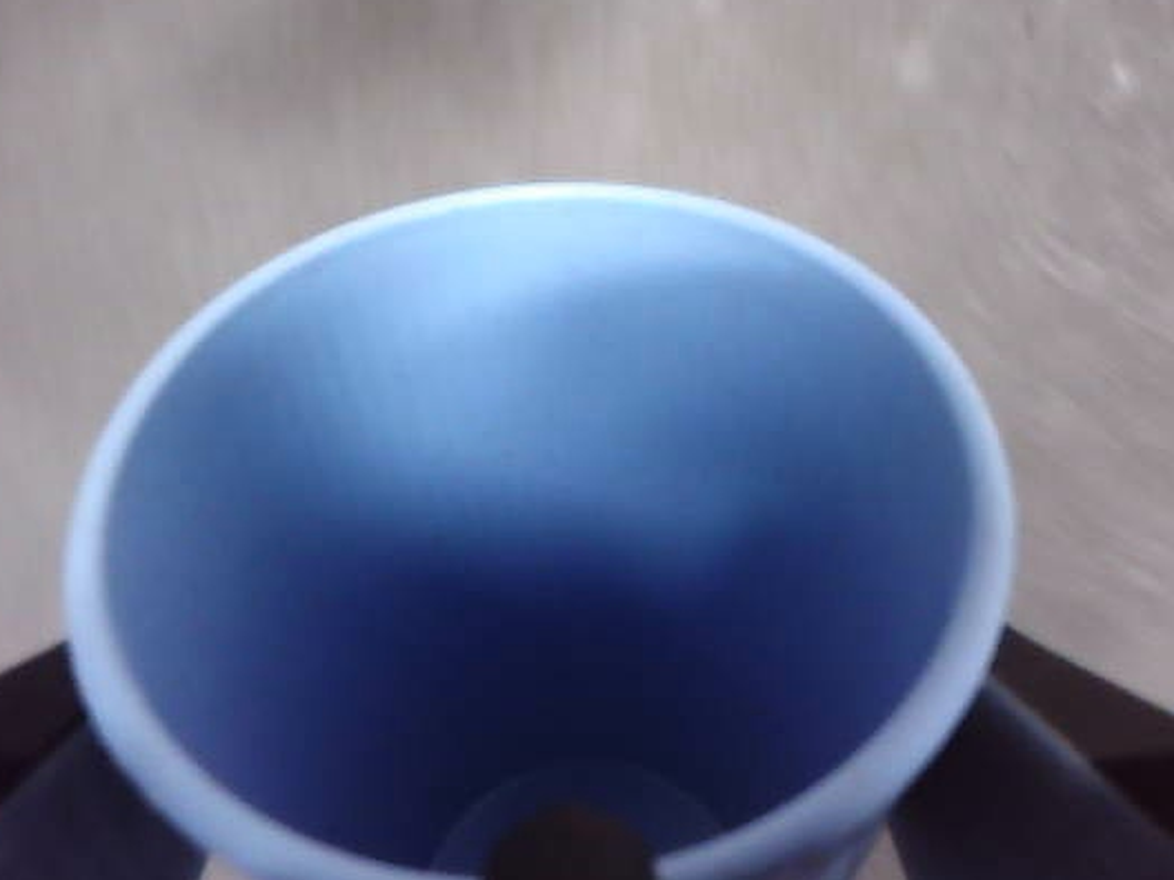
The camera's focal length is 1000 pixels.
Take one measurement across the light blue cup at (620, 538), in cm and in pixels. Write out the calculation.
Actual size ≈ 7.0 cm
Edges: (70, 538), (1010, 538)
Size in pixels = 1010 - 70 = 940 px
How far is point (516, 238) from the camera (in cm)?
10.8
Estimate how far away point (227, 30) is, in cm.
27.0
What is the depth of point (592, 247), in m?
0.11
